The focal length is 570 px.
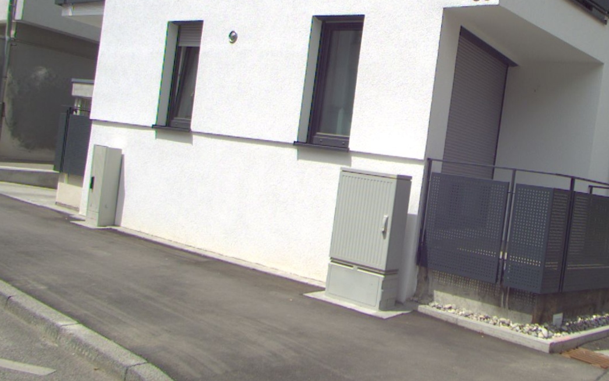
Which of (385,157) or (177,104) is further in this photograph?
(177,104)

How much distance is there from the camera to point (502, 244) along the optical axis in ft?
18.3

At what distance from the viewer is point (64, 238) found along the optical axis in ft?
27.5

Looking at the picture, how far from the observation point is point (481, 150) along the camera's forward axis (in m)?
7.82

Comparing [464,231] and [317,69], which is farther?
[317,69]

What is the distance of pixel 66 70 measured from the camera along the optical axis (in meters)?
18.8

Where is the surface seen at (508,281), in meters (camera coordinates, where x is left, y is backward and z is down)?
(-2.06, -5.58, 0.89)

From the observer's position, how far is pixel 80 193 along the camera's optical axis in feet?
35.6

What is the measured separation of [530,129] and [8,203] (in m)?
9.02

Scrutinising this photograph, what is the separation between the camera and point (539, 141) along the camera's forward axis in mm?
7797

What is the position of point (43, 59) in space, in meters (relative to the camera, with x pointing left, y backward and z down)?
(7.53, -18.33, -3.72)

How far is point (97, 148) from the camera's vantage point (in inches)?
381

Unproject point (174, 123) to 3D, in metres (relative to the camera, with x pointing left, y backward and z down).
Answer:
(1.93, -9.28, -0.99)

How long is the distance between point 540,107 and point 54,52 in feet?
50.5

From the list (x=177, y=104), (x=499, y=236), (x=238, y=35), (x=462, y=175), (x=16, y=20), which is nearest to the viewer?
(x=499, y=236)

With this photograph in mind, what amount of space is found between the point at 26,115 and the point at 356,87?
14.4 m

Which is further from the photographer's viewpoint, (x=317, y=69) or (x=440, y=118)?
(x=317, y=69)

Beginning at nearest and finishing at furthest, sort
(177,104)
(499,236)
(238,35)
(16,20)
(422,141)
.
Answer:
(499,236) → (422,141) → (238,35) → (177,104) → (16,20)

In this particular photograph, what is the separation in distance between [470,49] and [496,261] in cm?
275

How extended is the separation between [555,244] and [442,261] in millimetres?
1186

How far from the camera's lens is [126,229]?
9.60m

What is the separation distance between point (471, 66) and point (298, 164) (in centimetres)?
253

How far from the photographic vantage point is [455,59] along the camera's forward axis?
251 inches
